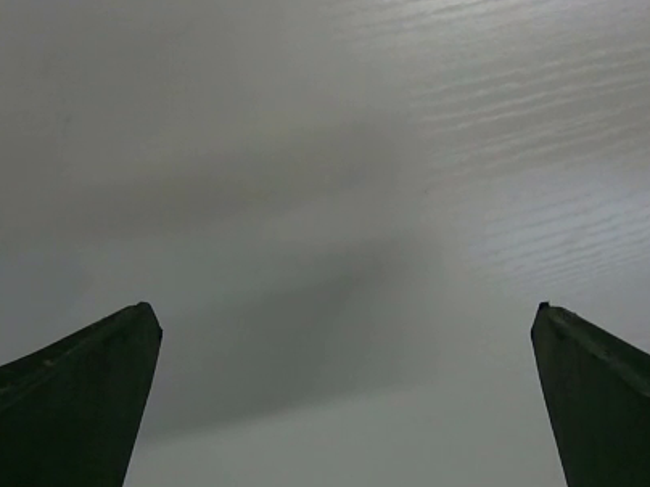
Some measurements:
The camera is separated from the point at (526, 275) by 21.4 centimetres.
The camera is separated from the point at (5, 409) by 9.3 centimetres.
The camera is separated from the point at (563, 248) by 21.1 centimetres.
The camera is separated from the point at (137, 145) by 19.3 centimetres.
